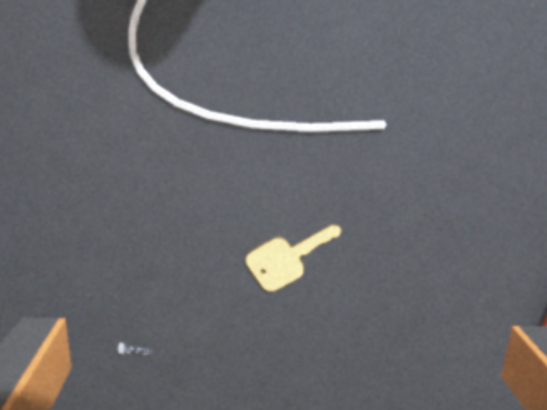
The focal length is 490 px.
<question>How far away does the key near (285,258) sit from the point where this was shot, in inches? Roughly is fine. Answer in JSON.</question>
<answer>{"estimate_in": 11}</answer>
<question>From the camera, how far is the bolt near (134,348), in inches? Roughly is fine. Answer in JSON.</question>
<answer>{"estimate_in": 12}</answer>
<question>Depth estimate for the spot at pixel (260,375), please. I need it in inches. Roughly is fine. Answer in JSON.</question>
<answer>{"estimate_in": 12}</answer>
